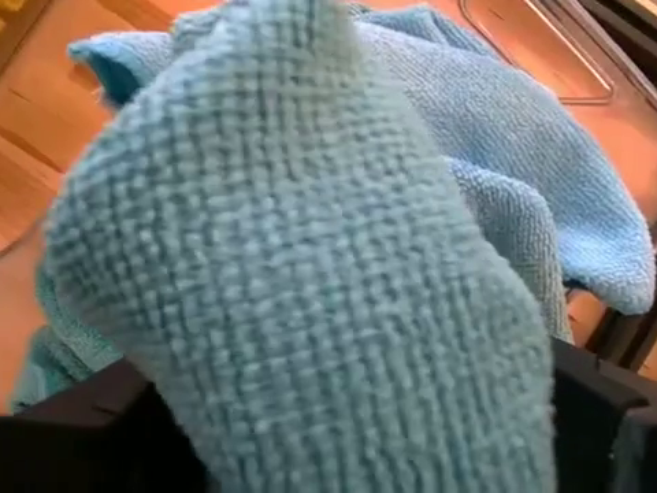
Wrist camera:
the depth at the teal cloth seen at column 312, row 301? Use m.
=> 0.056 m.
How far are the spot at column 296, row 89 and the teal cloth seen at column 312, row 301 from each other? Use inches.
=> 1.1 in.
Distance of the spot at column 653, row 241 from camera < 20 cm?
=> No.
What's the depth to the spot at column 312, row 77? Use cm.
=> 6.2 cm.
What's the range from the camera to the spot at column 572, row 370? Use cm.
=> 7.3 cm.
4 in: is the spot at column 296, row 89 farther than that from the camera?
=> No.
